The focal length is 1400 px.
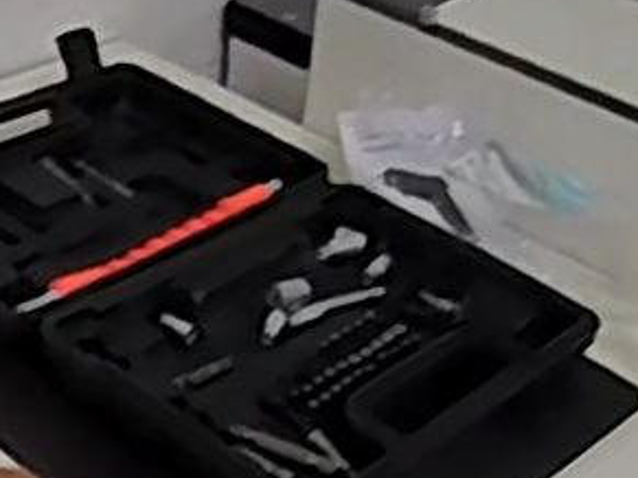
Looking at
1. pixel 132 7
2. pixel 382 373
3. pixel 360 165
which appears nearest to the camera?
pixel 382 373

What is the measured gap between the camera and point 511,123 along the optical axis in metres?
0.767

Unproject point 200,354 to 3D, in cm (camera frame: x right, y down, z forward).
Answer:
(-5.3, 5.2, 63.3)

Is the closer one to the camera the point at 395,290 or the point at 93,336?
the point at 93,336

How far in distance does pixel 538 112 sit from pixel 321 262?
0.504 feet

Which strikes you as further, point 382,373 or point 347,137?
point 347,137

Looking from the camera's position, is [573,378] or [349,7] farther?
[349,7]

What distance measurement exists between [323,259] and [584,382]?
0.142 meters

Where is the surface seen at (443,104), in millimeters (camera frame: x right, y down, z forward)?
(70, -76, 785)

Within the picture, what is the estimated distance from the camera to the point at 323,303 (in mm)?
669

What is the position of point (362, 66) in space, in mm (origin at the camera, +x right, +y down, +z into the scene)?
(25, -98, 801)

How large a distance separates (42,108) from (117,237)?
11.1 cm

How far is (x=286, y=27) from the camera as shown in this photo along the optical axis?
3.226 feet

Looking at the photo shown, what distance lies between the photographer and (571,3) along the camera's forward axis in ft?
3.834

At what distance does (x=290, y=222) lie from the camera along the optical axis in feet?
2.372

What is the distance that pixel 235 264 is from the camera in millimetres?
694

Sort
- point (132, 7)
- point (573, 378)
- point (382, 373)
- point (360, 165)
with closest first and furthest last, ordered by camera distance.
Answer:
point (382, 373)
point (573, 378)
point (360, 165)
point (132, 7)

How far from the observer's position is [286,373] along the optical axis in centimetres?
60.0

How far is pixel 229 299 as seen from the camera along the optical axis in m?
0.668

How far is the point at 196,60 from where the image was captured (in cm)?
101.9

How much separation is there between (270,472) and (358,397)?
0.054 m

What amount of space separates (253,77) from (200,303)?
14.86 inches

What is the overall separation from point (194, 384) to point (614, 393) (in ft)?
0.684
